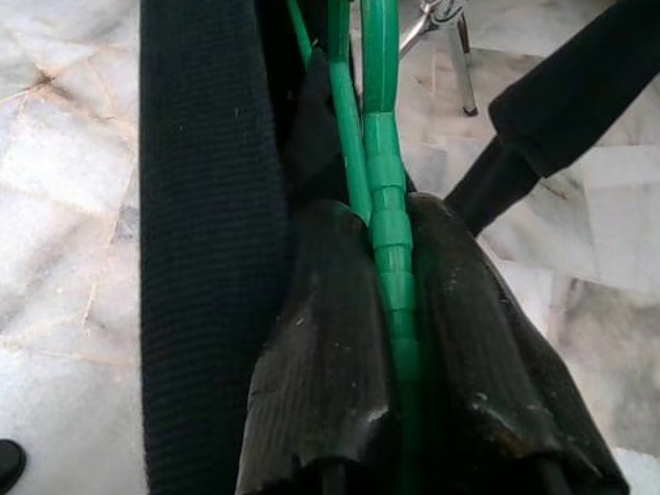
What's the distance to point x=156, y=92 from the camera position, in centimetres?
10.5
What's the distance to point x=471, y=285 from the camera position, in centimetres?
6.7
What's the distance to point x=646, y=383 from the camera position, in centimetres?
93.6
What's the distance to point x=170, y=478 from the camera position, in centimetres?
7.3
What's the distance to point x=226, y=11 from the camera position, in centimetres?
11.1
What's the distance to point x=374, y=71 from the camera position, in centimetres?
9.0
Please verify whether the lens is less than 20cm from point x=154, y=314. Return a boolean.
true
